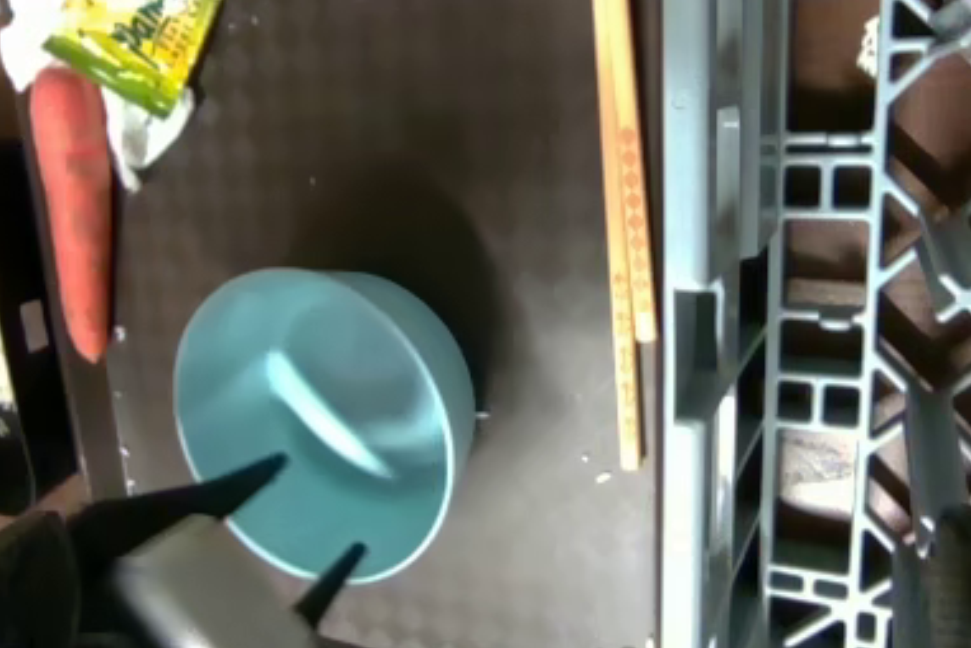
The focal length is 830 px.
Input: Compute the lateral displacement of the orange carrot at (64, 100) from the center of the fingertips.
Output: left 0.18 metres
Input: which way to nudge the arm for the light-blue cup at (324, 382), left or right
Output: left
